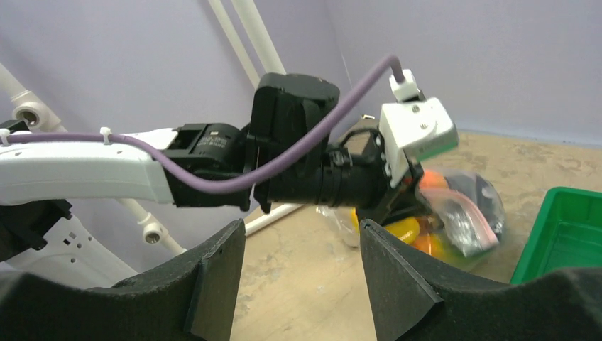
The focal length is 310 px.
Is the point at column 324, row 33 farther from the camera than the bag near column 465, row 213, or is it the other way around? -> The more distant is the point at column 324, row 33.
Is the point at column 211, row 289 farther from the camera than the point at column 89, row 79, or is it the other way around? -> The more distant is the point at column 89, row 79.
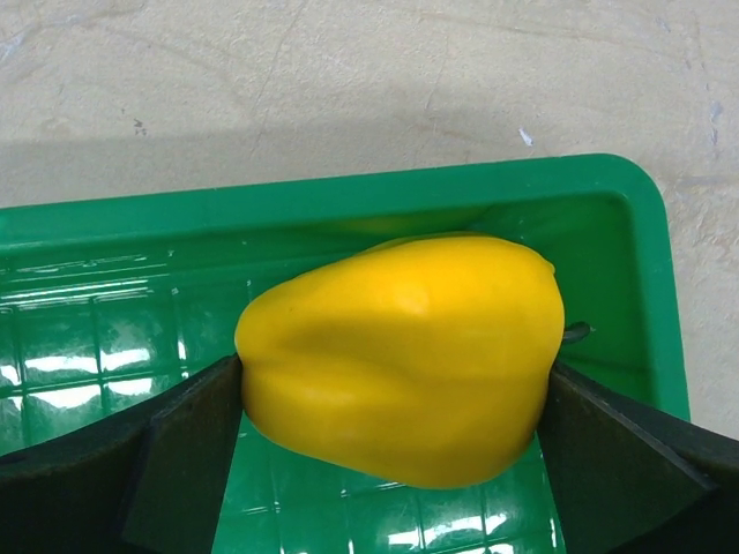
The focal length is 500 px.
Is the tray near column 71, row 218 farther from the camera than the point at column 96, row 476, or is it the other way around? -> The more distant is the tray near column 71, row 218.
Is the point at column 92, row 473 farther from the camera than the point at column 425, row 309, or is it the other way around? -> The more distant is the point at column 425, row 309.
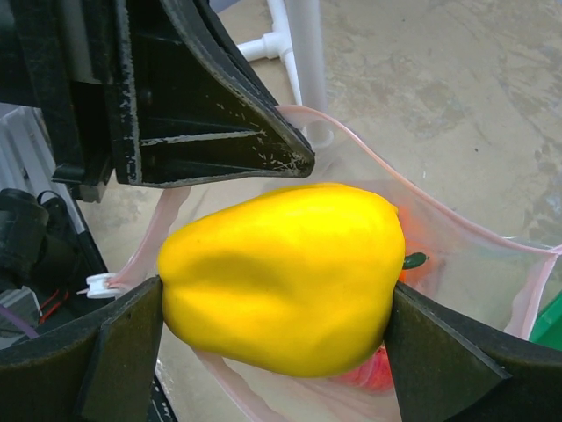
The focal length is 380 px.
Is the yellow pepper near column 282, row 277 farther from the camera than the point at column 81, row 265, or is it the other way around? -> The more distant is the point at column 81, row 265.
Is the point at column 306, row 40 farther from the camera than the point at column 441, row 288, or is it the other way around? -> The more distant is the point at column 441, row 288.
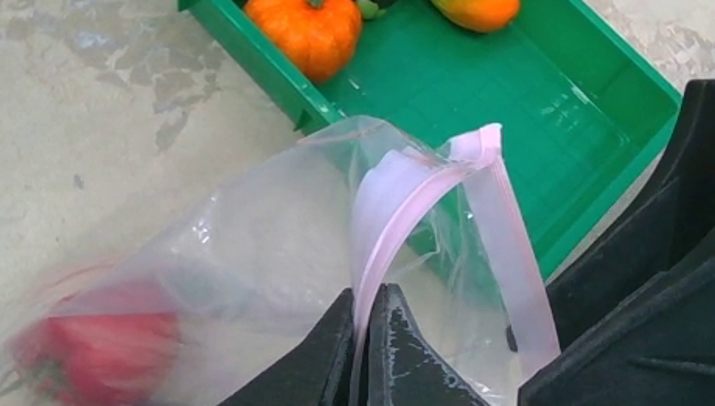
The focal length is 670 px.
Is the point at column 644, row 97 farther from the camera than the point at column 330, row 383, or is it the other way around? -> The more distant is the point at column 644, row 97.
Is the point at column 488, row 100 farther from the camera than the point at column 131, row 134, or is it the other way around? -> The more distant is the point at column 488, row 100.
